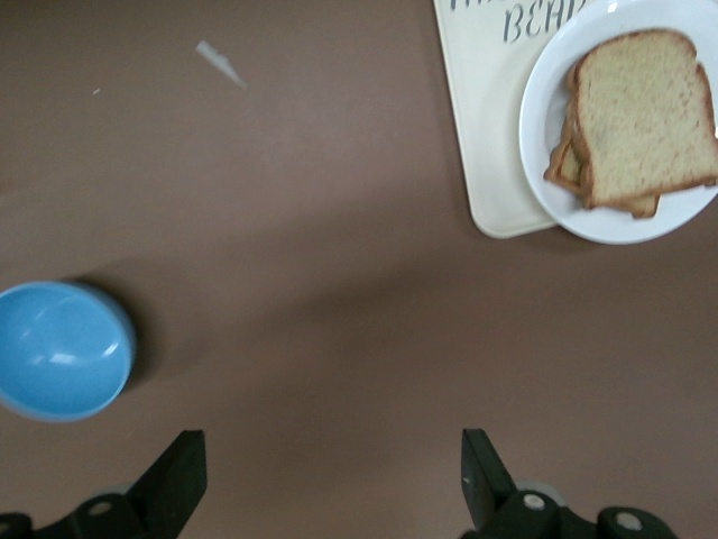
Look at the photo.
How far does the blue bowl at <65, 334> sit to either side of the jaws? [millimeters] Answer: 285 mm to the left
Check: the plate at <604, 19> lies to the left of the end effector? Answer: No
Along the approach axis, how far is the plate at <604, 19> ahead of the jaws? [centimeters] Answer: 25.8 cm
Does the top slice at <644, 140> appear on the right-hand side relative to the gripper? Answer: Yes
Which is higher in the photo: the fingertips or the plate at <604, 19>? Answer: The plate at <604, 19>
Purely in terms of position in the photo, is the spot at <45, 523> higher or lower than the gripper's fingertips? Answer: Lower
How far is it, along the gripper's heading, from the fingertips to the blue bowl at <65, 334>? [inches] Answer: 10.3 in
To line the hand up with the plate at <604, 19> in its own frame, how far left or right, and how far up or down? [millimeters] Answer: 232 mm to the right / 275 mm up
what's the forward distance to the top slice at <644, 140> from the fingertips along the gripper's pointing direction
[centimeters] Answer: 22.2 cm
